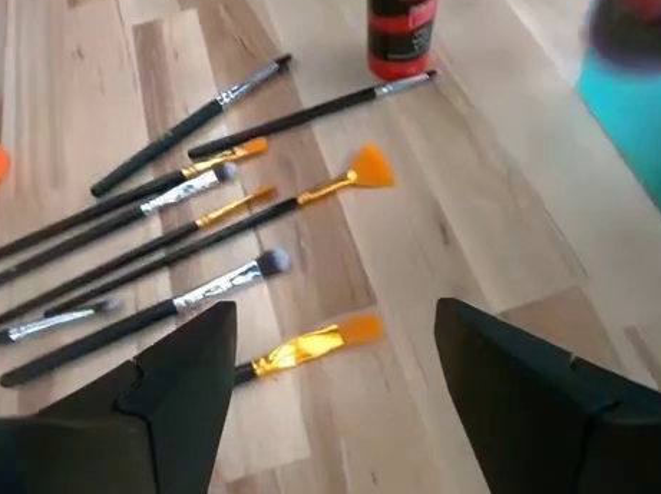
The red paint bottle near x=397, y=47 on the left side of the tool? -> nope
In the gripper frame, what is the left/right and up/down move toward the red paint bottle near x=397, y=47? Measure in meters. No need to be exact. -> right: 0.04 m; up: 0.06 m
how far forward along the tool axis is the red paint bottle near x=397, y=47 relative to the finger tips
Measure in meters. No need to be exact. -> 0.16 m
